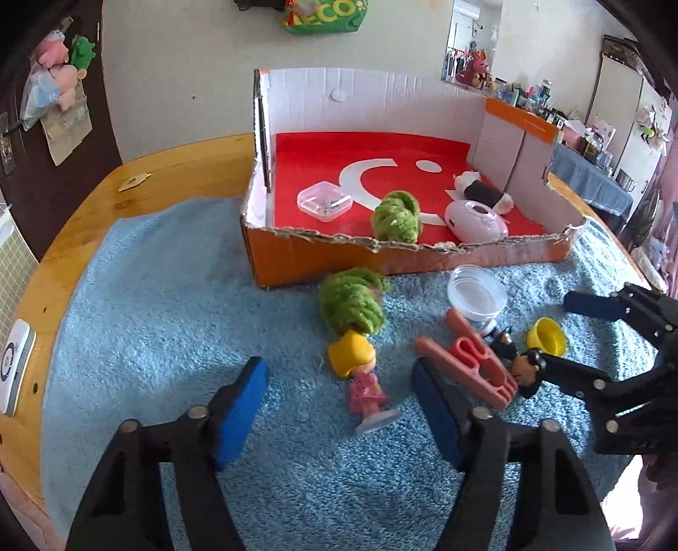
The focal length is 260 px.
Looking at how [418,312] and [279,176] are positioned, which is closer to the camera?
[418,312]

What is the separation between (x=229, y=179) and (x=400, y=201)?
19.0 centimetres

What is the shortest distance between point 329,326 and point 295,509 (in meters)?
0.09

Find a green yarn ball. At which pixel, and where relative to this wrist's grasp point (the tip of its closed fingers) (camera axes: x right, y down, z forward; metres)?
[352, 305], offset (0.005, -0.029, -0.014)

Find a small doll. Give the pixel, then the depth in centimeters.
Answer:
(354,365), 11.3 centimeters

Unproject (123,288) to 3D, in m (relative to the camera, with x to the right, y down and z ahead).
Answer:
(-0.156, -0.003, 0.136)

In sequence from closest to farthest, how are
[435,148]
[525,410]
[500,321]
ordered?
[525,410], [500,321], [435,148]

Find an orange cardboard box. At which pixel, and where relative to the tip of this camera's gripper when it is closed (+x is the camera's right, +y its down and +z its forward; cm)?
(339, 254), offset (-0.1, -5.3, -0.6)

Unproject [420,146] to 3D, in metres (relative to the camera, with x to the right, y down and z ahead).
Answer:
(0.100, -0.185, 0.280)

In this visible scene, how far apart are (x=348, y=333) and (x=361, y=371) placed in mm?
18

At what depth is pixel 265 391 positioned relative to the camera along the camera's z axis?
0.11 meters

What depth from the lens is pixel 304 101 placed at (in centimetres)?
21.9

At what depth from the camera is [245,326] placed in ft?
0.43

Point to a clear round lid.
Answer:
(477,297)

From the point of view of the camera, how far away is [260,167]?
15.2 cm

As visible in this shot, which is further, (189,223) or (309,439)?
(189,223)

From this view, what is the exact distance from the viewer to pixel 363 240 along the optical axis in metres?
0.11

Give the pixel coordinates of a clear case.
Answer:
[324,201]

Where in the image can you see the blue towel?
[170,297]

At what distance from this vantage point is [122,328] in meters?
0.12

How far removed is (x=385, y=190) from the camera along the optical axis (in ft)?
0.72

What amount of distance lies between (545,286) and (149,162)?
0.53 m

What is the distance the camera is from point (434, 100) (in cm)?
23.5
